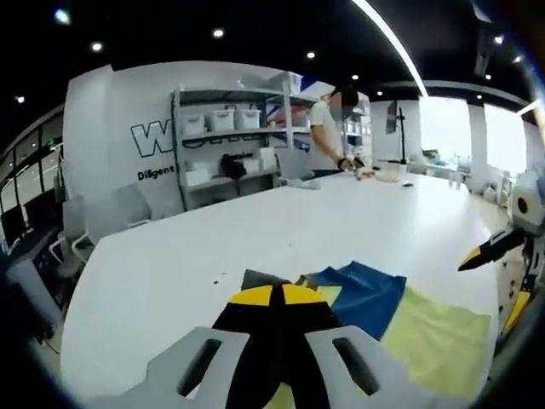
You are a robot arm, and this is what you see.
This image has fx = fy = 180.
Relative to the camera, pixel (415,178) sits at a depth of 119cm.
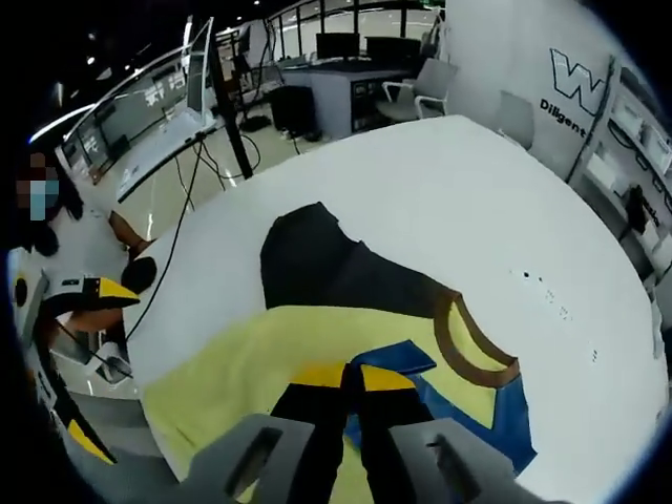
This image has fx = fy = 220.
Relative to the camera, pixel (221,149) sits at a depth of 201cm.
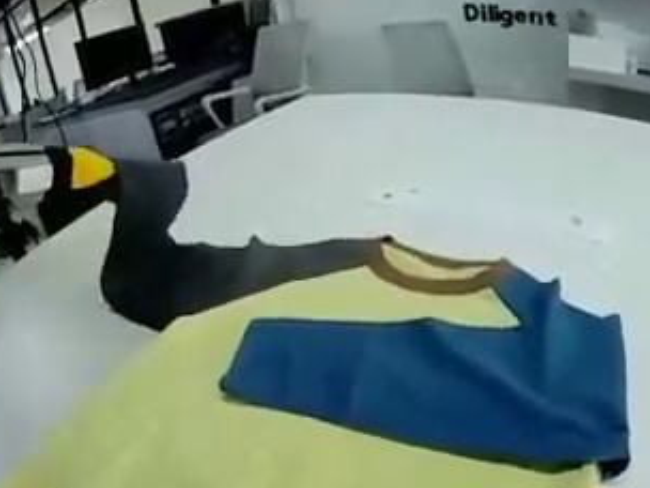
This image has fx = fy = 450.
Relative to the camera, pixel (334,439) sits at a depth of 26cm.
